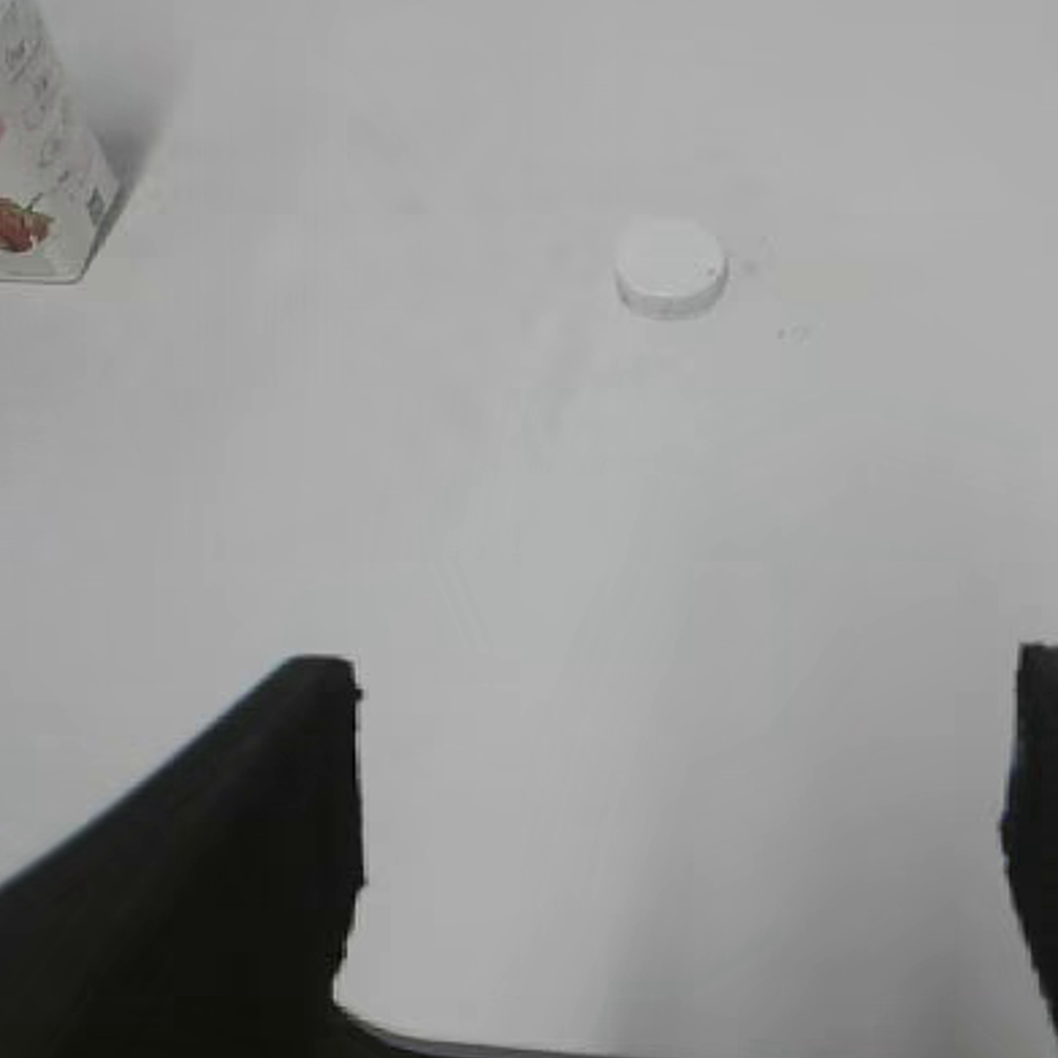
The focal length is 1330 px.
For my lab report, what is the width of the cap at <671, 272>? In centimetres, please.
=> 3.9 cm
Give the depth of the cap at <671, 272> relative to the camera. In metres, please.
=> 0.455 m
